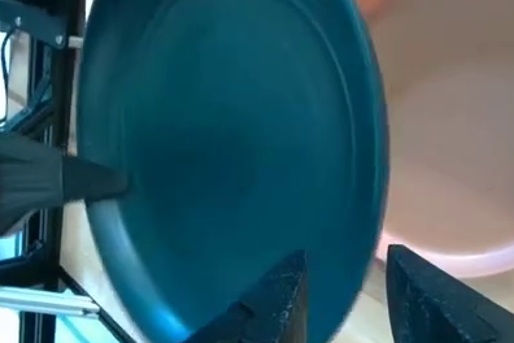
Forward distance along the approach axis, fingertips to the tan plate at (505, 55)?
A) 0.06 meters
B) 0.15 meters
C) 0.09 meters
B
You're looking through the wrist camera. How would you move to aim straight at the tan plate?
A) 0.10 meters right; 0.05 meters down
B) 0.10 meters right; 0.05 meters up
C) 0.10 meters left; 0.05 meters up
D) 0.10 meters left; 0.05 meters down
B
